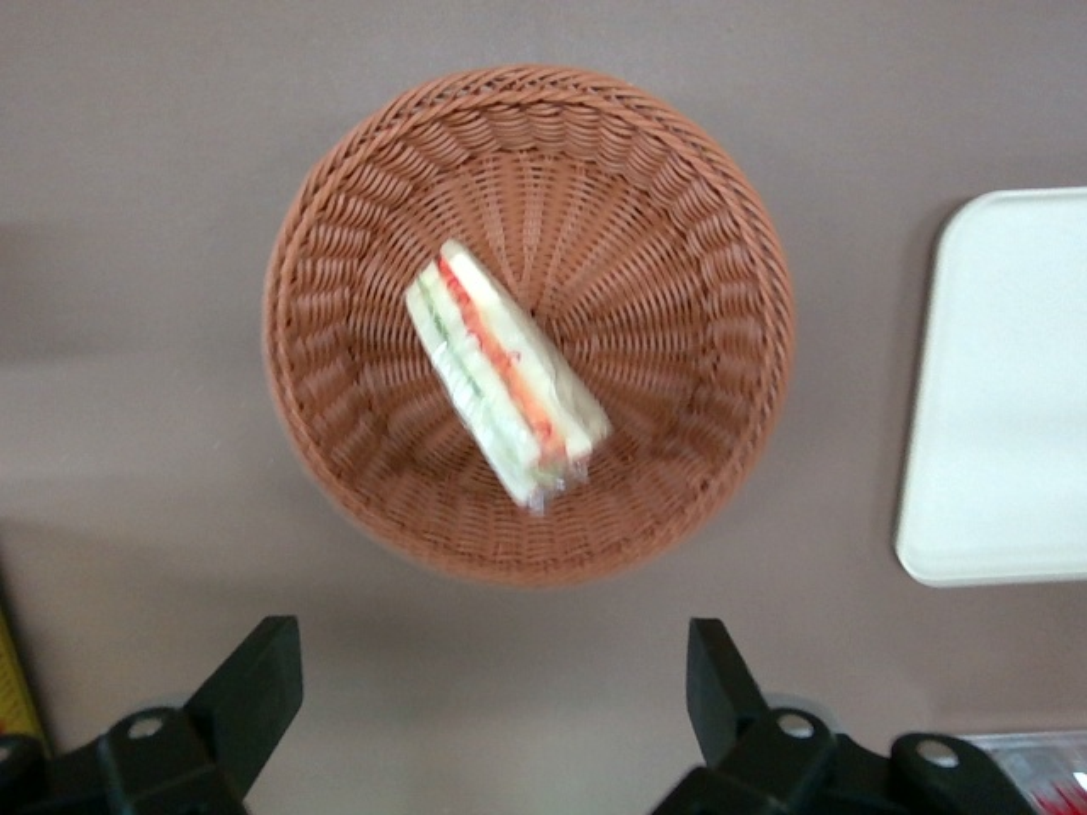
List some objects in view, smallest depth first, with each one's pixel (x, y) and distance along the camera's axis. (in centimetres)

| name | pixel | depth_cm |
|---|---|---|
| wrapped sandwich | [534, 421] | 31.2 |
| brown wicker basket | [632, 238] | 38.6 |
| white plastic tray | [996, 477] | 45.3 |

